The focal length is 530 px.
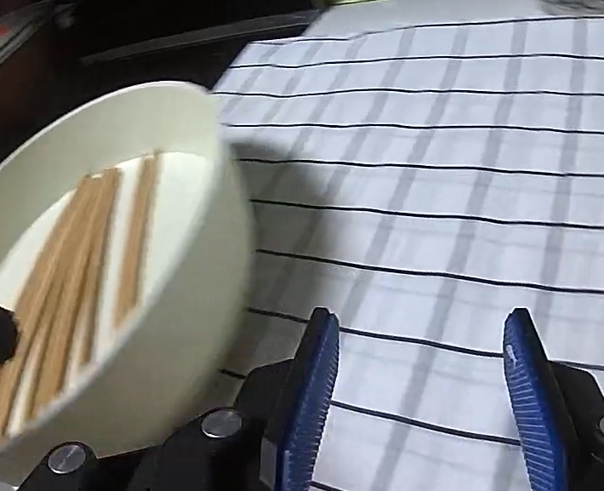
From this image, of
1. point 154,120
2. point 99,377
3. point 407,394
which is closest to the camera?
point 99,377

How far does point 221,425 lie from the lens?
8.1 centimetres

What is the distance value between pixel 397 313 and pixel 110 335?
164 mm

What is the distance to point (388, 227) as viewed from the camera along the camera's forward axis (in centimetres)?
28.9

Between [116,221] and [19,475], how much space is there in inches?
7.86

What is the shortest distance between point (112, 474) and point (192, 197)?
274 millimetres

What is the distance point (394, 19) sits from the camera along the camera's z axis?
465 mm

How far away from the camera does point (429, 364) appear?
0.226 m

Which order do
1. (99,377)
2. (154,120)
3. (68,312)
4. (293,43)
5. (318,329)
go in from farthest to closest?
1. (293,43)
2. (154,120)
3. (68,312)
4. (99,377)
5. (318,329)

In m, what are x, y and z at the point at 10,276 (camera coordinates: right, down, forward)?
(-0.239, 0.028, 0.377)

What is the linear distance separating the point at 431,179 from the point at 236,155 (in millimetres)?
162

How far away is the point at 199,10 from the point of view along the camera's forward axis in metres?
0.602

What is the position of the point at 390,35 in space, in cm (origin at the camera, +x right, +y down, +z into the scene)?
(7.0, -17.6, 40.9)

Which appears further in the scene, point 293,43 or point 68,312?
point 293,43

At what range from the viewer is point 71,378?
27.6 centimetres

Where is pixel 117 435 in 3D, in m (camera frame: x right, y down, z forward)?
(-0.085, 0.084, 0.214)

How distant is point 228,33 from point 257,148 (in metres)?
0.284

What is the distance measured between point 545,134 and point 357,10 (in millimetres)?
302

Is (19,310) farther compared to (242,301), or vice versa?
(19,310)

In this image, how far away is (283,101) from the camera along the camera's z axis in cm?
42.3

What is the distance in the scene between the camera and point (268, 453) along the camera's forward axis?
0.251ft

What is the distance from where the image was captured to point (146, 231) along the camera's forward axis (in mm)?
335

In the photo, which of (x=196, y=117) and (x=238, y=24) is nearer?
(x=196, y=117)
